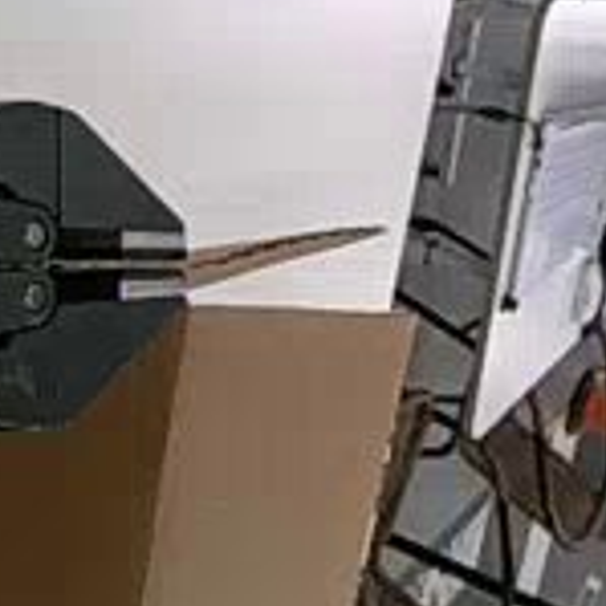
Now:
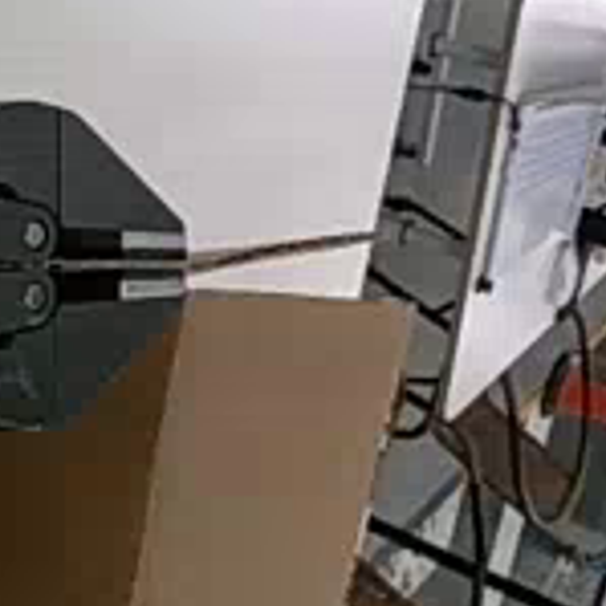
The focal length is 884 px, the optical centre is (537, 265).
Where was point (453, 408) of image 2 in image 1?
[480, 427]
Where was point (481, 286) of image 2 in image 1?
[506, 305]
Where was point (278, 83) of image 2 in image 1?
[307, 108]
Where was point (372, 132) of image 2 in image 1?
[398, 154]
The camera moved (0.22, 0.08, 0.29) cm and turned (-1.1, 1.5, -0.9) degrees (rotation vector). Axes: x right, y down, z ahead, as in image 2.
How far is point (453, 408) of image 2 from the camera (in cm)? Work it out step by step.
Match in image 1: (480, 427)
Lens distortion: small
With the camera's turn undone = (480, 427) rotated by (1.1, -1.5, 0.9) degrees = (455, 409)
Parallax in x = 455 - 453 = 2 px, too small to triangulate
Estimated depth ≈ 120.5 cm
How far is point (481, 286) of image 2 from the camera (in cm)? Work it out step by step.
Match in image 1: (506, 305)
Lens distortion: small
With the camera's turn undone = (506, 305) rotated by (1.1, -1.5, 0.9) degrees = (482, 287)
Parallax in x = 482 - 481 = 1 px, too small to triangulate
Estimated depth ≈ 113.4 cm
